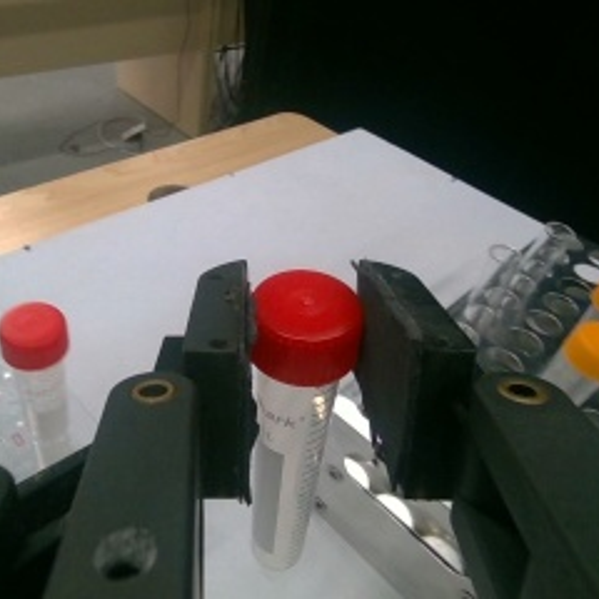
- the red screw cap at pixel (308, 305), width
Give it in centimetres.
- 1.8 centimetres
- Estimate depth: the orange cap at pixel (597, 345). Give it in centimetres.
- 19.0 centimetres
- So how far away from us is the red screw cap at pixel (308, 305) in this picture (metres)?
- 0.097 metres
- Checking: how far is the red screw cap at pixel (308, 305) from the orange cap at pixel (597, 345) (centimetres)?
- 14.7 centimetres
